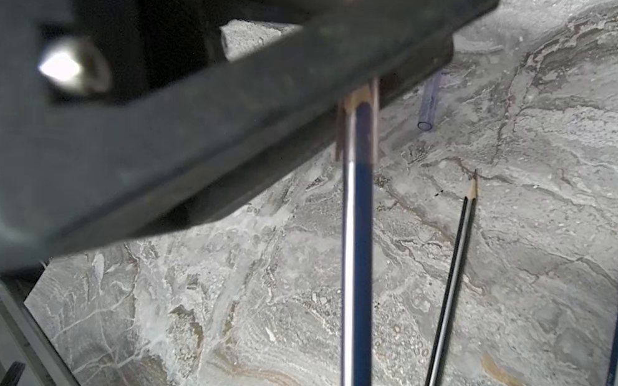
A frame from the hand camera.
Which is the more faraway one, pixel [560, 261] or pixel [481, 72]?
Pixel [481, 72]
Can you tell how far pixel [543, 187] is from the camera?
0.225 metres
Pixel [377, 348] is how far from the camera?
0.240 metres
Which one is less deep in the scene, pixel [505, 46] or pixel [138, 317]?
Pixel [505, 46]
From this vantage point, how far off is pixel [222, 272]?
0.330 metres
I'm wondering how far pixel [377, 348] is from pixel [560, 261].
0.111 metres
